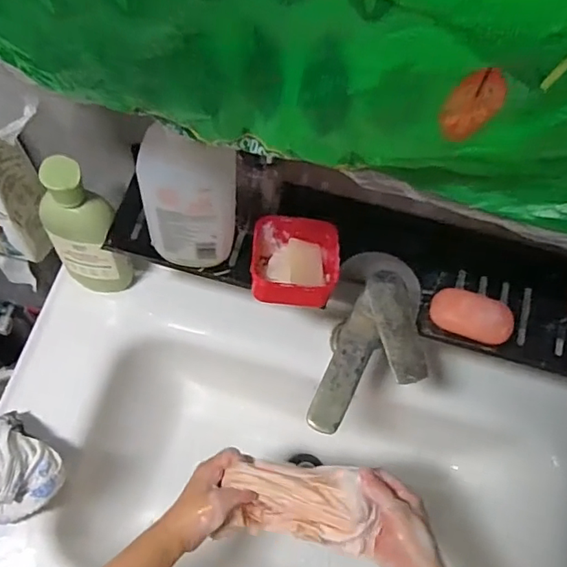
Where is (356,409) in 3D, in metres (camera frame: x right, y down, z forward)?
(0.111, 0.203, 0.788)

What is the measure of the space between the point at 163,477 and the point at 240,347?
22.9cm

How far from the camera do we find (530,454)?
0.684 m

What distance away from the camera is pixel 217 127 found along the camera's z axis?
1.004 feet

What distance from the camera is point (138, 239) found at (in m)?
0.574

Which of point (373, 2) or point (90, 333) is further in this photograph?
point (90, 333)

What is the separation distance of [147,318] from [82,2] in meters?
0.534

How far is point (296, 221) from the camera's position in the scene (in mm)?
575

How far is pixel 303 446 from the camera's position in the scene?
790mm

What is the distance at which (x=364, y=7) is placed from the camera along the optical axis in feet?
0.711

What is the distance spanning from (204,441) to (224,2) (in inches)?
25.49

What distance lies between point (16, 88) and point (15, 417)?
376 millimetres

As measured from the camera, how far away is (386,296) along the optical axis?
0.539 m

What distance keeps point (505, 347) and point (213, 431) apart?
1.427ft

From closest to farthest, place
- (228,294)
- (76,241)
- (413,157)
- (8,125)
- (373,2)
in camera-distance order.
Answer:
(373,2) → (413,157) → (8,125) → (76,241) → (228,294)

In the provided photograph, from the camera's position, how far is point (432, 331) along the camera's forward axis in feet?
1.810

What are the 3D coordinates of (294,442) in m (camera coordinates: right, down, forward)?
(0.015, 0.259, 0.790)

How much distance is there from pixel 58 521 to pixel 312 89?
55.3 centimetres

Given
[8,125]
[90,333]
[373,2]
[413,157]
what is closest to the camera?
[373,2]

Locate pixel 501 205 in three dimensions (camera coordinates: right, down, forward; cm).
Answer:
(12.7, -4.0, 33.5)

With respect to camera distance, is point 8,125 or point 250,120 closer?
point 250,120

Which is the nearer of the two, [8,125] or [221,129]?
[221,129]

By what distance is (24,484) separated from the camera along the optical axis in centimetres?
50.7
